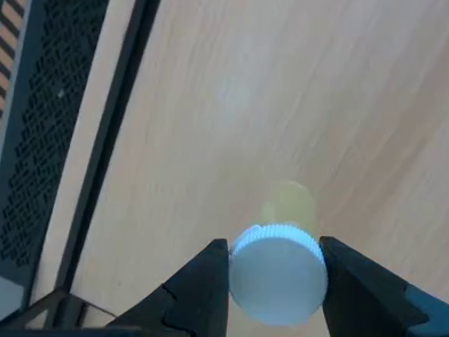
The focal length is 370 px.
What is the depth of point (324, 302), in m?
0.10
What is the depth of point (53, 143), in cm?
55.5
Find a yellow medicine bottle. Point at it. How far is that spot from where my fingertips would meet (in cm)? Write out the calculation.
Where the fingertips would meet: pixel (271, 256), depth ≈ 11.0 cm
Yellow medicine bottle: pixel (281, 273), depth ≈ 9.1 cm
Forward = object depth − fingertip depth = 9.1 − 11.0 = -1.9 cm
Right of the fingertips ≈ 0.1 cm
Down from the fingertips ≈ 0.1 cm
Distance = √(forward² + right² + down²) = √((-1.9)² + 0.1² + 0.1²) = 1.9 cm
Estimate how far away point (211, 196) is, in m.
0.19
